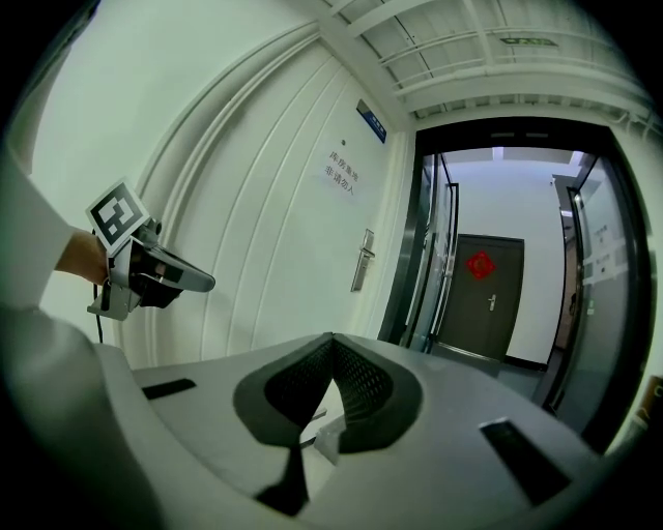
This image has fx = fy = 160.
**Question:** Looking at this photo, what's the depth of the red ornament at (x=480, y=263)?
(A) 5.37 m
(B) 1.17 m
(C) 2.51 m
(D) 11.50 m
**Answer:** (C)

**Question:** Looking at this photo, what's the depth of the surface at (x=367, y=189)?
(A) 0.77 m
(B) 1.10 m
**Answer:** (A)

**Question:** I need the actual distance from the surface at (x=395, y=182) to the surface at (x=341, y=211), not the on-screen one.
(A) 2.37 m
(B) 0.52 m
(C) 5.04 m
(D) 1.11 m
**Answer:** (B)

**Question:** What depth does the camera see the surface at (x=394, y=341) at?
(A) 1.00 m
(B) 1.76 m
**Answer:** (A)

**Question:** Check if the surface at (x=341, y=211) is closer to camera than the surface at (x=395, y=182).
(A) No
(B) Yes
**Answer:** (B)

